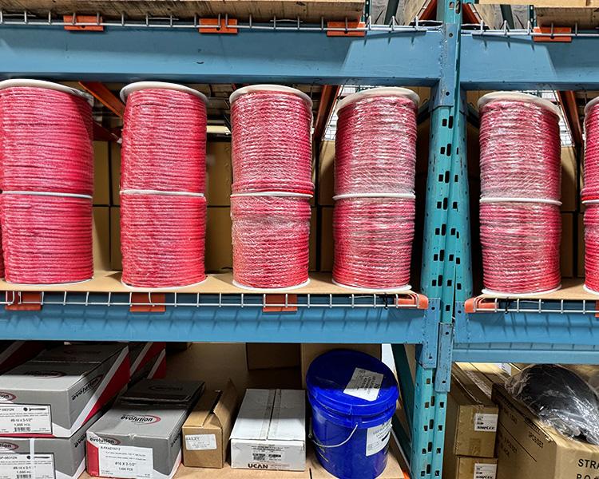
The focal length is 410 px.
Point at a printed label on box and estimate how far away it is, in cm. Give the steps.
Pixel: (125, 461)
Edges: (98, 458), (153, 465)
Apparent size = √((153 - 98)² + (465 - 458)²) = 55 px
Physical size ≈ 16.9 cm
Depth = focal length × physical size / apparent size = 410 × 16.9 / 55 = 126.0 cm
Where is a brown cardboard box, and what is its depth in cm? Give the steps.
Pixel: (470, 414)
Edges: (467, 363), (472, 456)
Apparent size = √((472 - 467)² + (456 - 363)²) = 93 px
Physical size ≈ 30.8 cm
Depth = focal length × physical size / apparent size = 410 × 30.8 / 93 = 135.8 cm
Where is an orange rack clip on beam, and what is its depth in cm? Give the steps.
Pixel: (83, 21)
Edges: (62, 20), (103, 25)
Apparent size = √((103 - 62)² + (25 - 20)²) = 41 px
Physical size ≈ 11.1 cm
Depth = focal length × physical size / apparent size = 410 × 11.1 / 41 = 111.0 cm
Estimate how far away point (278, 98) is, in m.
1.15
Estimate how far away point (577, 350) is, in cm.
119.7
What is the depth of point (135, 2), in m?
1.08
